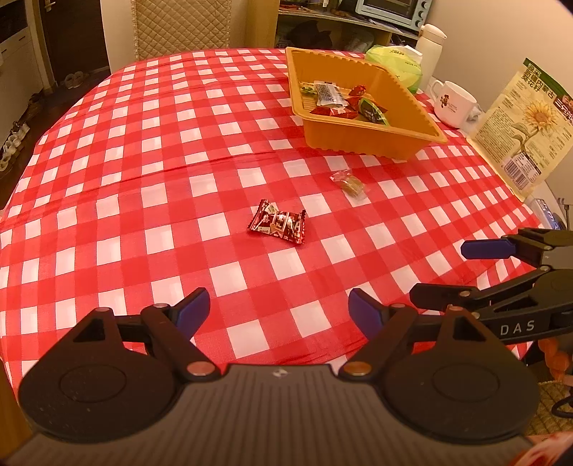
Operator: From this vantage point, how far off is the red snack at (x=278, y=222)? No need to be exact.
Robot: Estimated at 26 centimeters.
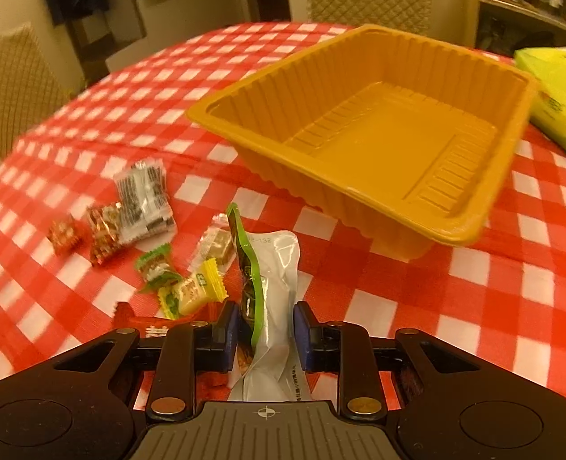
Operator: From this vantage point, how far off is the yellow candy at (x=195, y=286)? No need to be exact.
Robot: Estimated at 19 centimeters.
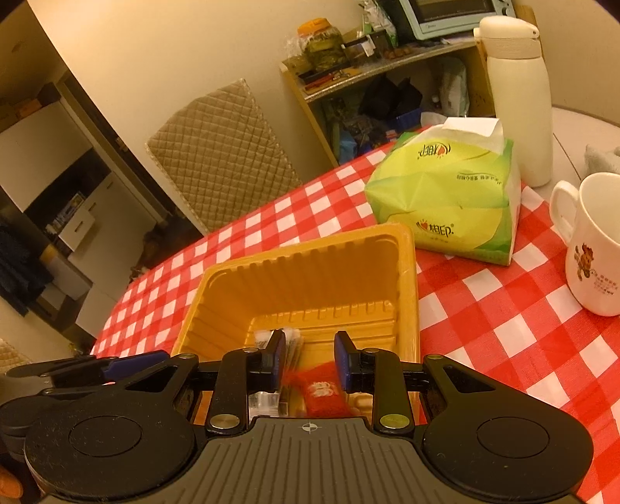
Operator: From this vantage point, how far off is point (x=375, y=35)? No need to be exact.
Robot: Estimated at 67 centimeters.
